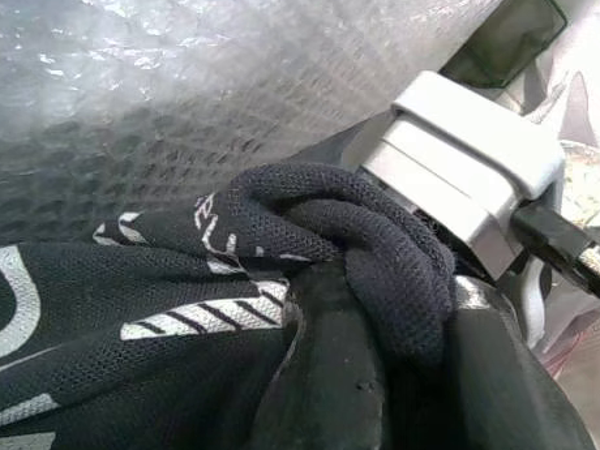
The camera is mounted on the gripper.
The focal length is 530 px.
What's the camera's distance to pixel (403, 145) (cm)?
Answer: I'd say 11.0 centimetres.
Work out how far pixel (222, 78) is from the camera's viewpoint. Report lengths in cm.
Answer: It's 13.2 centimetres away.
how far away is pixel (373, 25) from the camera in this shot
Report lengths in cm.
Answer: It's 14.9 centimetres away.
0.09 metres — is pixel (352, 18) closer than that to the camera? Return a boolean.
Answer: False
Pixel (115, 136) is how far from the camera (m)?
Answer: It's 0.123 metres away.
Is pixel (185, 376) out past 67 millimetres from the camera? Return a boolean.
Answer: True
